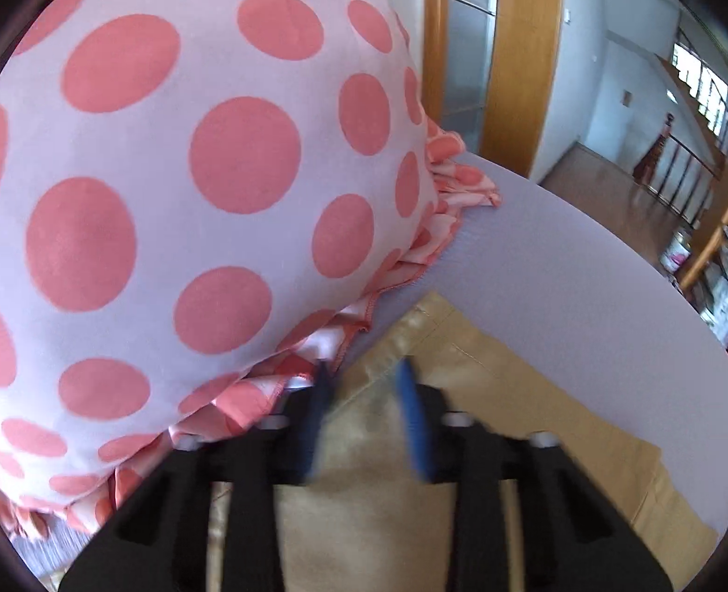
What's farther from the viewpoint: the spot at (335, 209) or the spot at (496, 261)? The farther one is the spot at (496, 261).
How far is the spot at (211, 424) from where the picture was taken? It's about 9.6 cm away.
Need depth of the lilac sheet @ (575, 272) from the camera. I'd say 16.8 cm.
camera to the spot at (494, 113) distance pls It's about 104.4 cm away.
